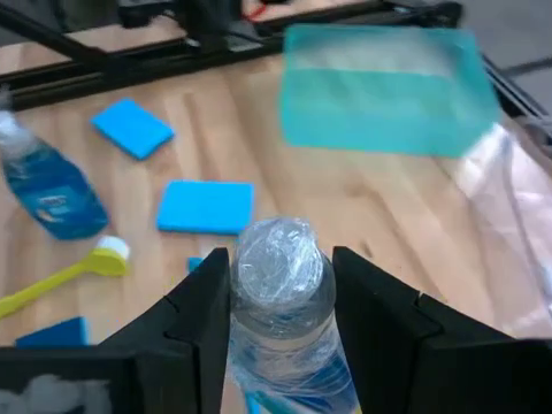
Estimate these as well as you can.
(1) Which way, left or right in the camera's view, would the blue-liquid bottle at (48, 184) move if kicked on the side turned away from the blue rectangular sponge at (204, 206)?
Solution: right
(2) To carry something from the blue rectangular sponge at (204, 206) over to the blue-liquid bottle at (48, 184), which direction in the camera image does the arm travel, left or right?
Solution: left
